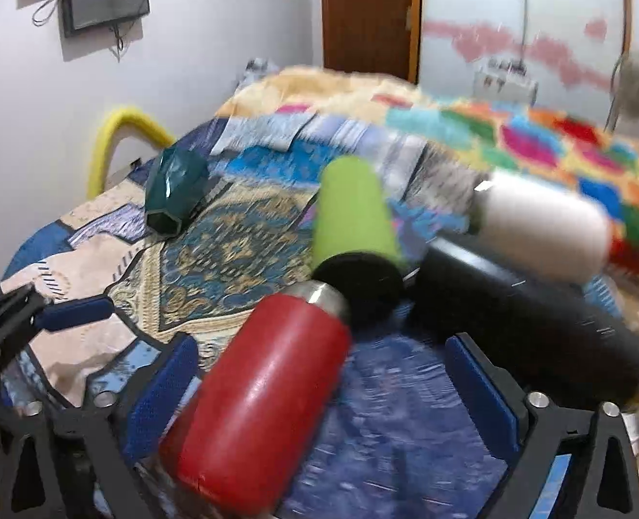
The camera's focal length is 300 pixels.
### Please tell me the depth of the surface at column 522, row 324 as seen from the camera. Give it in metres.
0.14

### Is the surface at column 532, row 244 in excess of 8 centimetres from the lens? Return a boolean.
True

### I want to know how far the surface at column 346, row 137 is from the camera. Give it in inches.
20

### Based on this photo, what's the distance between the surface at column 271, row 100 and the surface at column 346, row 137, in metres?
0.32

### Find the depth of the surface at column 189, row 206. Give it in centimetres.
29

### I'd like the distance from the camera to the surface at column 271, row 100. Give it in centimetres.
70

